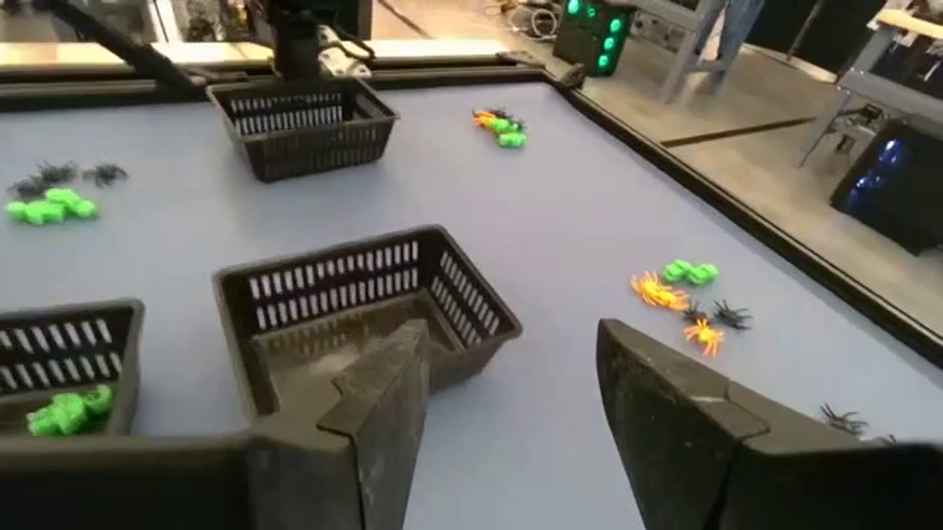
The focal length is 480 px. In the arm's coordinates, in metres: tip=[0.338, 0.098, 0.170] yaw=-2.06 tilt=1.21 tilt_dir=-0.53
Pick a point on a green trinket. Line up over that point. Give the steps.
Green trinket: at (67, 412)
Where the gripper would land: below the image
Offset right in the image ≈ -0.205 m
Offset up in the image ≈ 0.063 m
Image right, in the arm's axes = (cos(yaw), sin(yaw)) = (cos(-2.06), sin(-2.06)) = (-0.470, -0.883)
Image up, in the arm's axes = (-sin(yaw), cos(yaw)) = (0.883, -0.470)
Move = offset right × image right + offset up × image up = -0.205 × (-0.470, -0.883) + 0.063 × (0.883, -0.470) = (0.152, 0.151) m
Target = tip + move = (0.338, 0.098) + (0.152, 0.151) = (0.490, 0.249) m
Distance to move = √(0.152² + 0.151²) = 0.214 m
Lined up before moving (within 0.02 m)? 0.214 ≥ 0.02, so no
